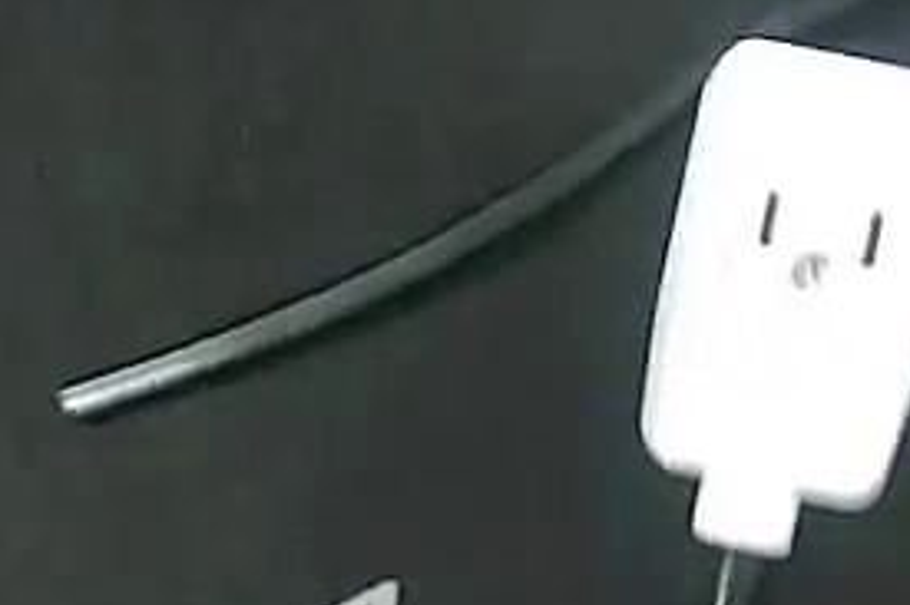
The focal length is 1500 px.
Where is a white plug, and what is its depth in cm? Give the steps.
Pixel: (825, 176)
Edges: (741, 551), (851, 57)
Apparent size = √((851 - 741)² + (551 - 57)²) = 506 px
Actual size ≈ 5.8 cm
Depth = focal length × actual size / apparent size = 1500 × 5.8 / 506 = 17.2 cm
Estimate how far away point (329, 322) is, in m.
0.19
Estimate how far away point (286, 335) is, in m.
0.19
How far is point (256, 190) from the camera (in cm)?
19.4
